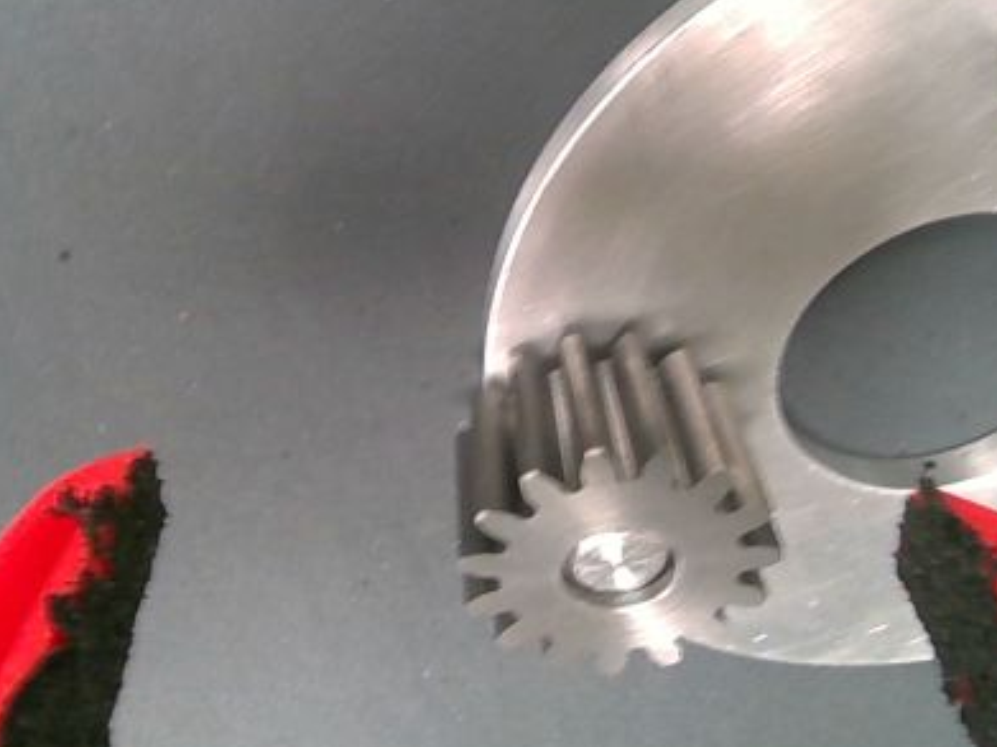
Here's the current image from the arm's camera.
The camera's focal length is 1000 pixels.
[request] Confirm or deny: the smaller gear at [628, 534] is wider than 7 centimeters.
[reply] no
